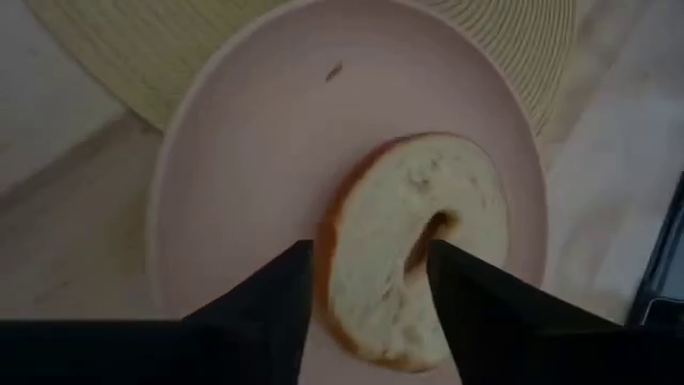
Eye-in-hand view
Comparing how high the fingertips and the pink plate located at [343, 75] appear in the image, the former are lower.
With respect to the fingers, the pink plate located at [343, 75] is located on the left.
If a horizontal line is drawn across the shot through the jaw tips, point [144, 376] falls below it.
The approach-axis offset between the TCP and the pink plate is 7.3 cm.
